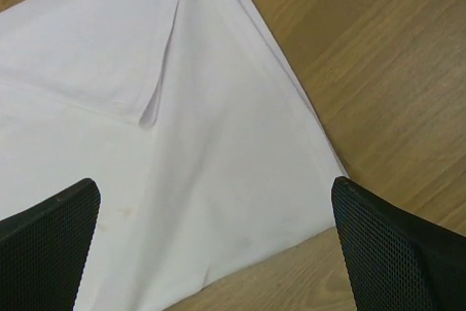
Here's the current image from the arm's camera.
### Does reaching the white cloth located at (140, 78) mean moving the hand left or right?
left

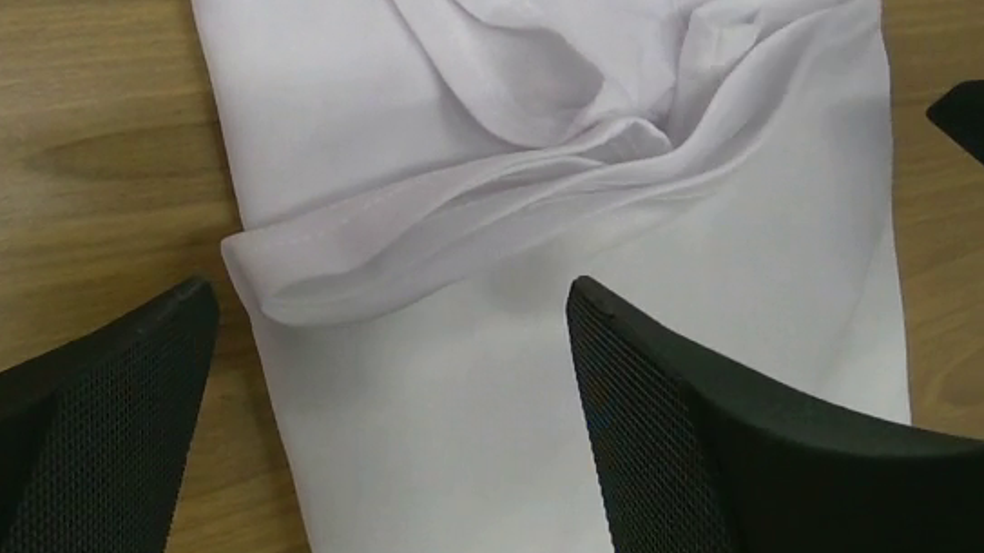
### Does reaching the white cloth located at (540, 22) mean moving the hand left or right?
right

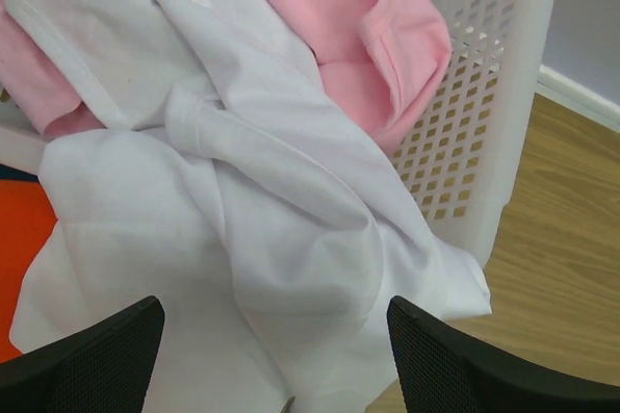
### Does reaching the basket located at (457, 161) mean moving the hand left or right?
right

